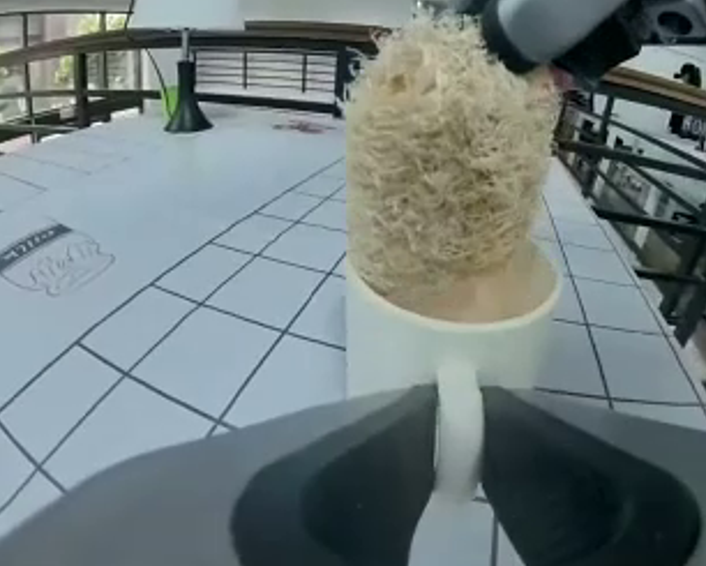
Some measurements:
Compute the depth of the white handled cup near 400,354 in camera coordinates. Roughly is fine.
Answer: 12 cm
Distance to the surface at 587,262 exceeds distance to the surface at 310,398 by how much? Roughly is fine.
Answer: 10 cm
How much farther than the surface at 511,77 is the surface at 598,259 from the camera? Roughly is fine.
Answer: 22 cm
is the surface at 372,430 further away than 3 cm from cam
(Y/N)
Answer: Y
Tell me the distance from the camera to the surface at 492,54. Roughly is fine.
Answer: 7 cm
